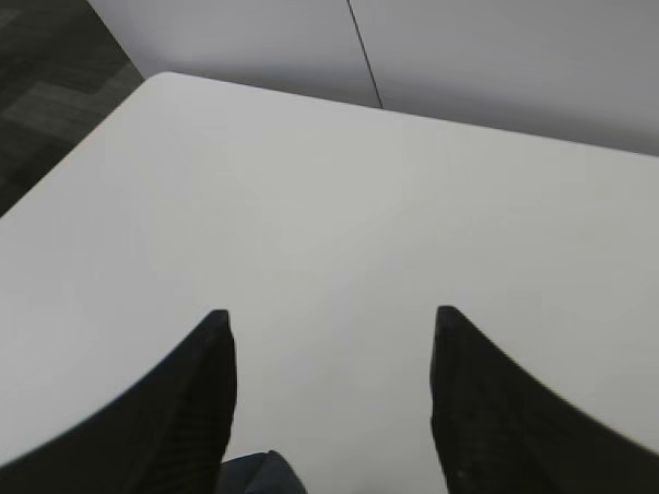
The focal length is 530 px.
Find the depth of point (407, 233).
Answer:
Around 0.426 metres.
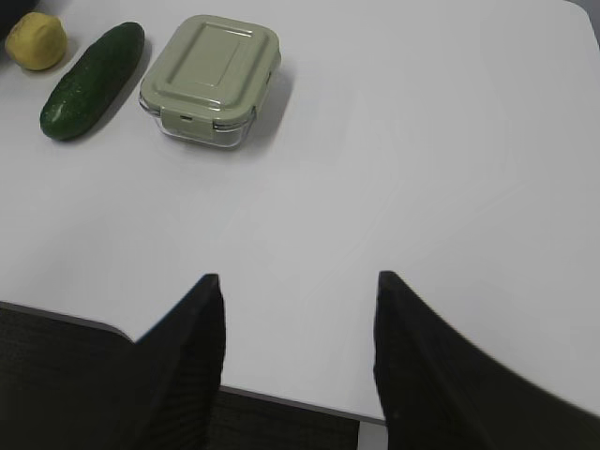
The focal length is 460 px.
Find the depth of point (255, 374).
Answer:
Around 0.324 metres.
